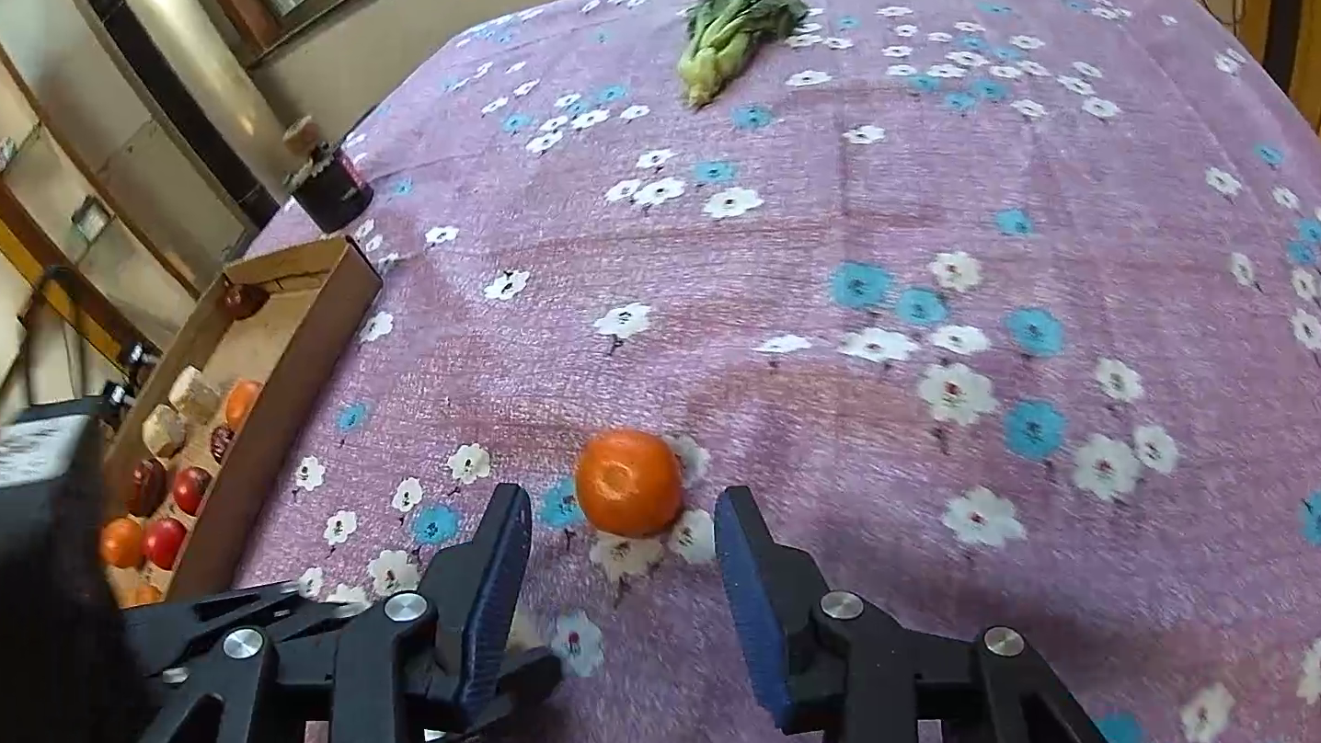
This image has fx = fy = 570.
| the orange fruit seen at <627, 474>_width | 3.3 cm. |
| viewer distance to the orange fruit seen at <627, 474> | 16.8 cm. |
